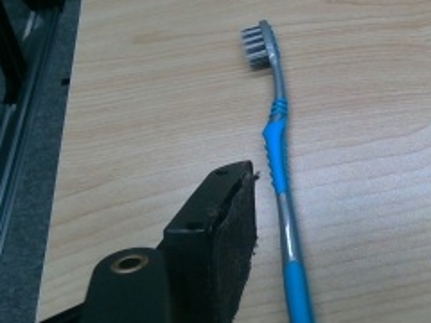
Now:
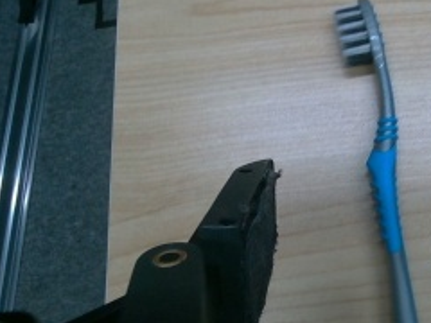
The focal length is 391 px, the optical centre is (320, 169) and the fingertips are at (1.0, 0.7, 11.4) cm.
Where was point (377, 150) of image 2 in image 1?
[270, 122]
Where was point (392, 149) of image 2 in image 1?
[281, 120]
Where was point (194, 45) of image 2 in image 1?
[135, 64]
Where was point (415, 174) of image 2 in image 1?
[304, 142]
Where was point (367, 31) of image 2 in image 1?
[264, 41]
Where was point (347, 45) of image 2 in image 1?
[249, 52]
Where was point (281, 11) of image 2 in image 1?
[203, 36]
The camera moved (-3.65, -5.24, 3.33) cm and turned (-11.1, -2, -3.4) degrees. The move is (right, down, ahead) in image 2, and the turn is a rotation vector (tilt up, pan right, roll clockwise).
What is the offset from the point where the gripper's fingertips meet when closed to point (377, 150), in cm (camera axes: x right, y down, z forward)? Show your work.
Match in image 1: (270, 122)
Lens distortion: small
Corrected for the turn = (270, 122) rotated by (11.1, 2, 3.4) degrees = (287, 40)
Parallax in y = 40 − 150 = -110 px
Pixels from centre = 40 − 169 = -129 px
Depth = (focal length × move down − pixels from centre × move ahead) / parallax = (391 × (-5.24) − (-129) × 3.33) / (-110) = (-2048.84 − (-429.57)) / (-110) = -1619.27 / (-110) = 14.7 cm
Right of the camera = (x − centre x) × depth / focal length = (377 − 320) × 14.7 / 391 = 2.1 cm
Down from the camera = (y − centre y) × depth / focal length = (150 − 169) × 14.7 / 391 = -0.7 cm
From the fingertips = (right, down, depth) − fingertips = (2.1, -0.7, 14.7) − (1.0, 0.7, 11.4) = (1.1, -1.4, 3.3) cm
Would the fingertips close on that exact spot? no
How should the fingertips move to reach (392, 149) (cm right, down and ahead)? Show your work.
Match in image 1: (281, 120)
Lens distortion: small
Corrected for the turn = (281, 120) rotated by (11.1, 2, 3.4) degrees = (299, 38)
Parallax in y = 38 − 149 = -111 px
Pixels from centre = 38 − 169 = -131 px
Depth = (focal length × move down − pixels from centre × move ahead) / parallax = (391 × (-5.24) − (-131) × 3.33) / (-111) = (-2048.84 − (-436.23)) / (-111) = -1612.61 / (-111) = 14.5 cm
Right of the camera = (x − centre x) × depth / focal length = (392 − 320) × 14.5 / 391 = 2.7 cm
Down from the camera = (y − centre y) × depth / focal length = (149 − 169) × 14.5 / 391 = -0.7 cm
From the fingertips = (right, down, depth) − fingertips = (2.7, -0.7, 14.5) − (1.0, 0.7, 11.4) = (1.7, -1.4, 3.1) cm
Would the fingertips close on that exact spot? no
